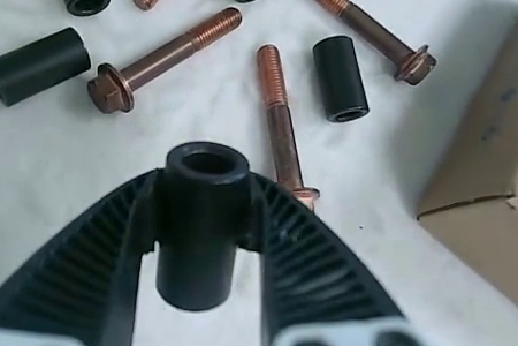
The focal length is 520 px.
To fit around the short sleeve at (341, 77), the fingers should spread 0.7in.
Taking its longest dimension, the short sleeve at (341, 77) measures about 1.5in.
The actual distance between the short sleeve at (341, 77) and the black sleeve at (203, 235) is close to 4.7in.
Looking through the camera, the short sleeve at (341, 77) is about 8.6in away.
